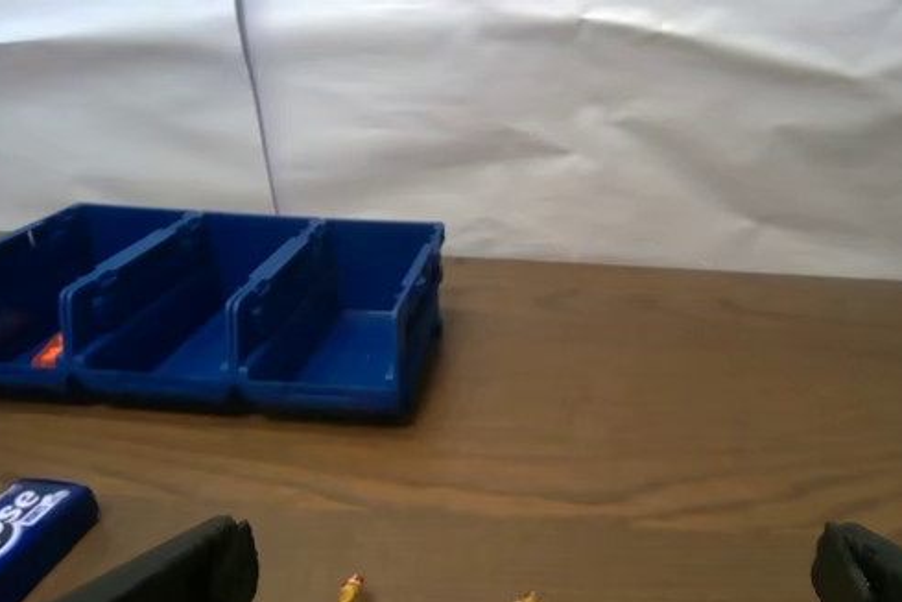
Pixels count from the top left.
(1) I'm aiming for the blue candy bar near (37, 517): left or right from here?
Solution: left
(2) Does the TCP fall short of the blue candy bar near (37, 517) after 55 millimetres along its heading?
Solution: yes
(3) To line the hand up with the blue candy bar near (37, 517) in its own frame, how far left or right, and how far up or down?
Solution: left by 232 millimetres, then down by 128 millimetres
